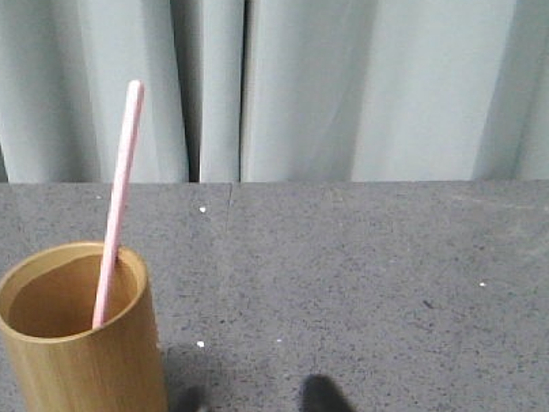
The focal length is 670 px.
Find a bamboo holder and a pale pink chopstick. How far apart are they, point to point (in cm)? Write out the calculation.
Bamboo holder: pixel (90, 381), depth: about 33.5 cm
Pale pink chopstick: pixel (136, 89), depth: about 36.5 cm
Difference across the image: about 15.4 cm
Depth difference = 36.5 - 33.5 = 3.0 cm
Distance = sqrt(difference across the image^2 + depth difference^2) = sqrt(15.4^2 + 3.0^2) = 15.7 cm
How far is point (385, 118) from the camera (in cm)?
68.4
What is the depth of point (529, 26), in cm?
60.7
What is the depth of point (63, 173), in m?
0.716
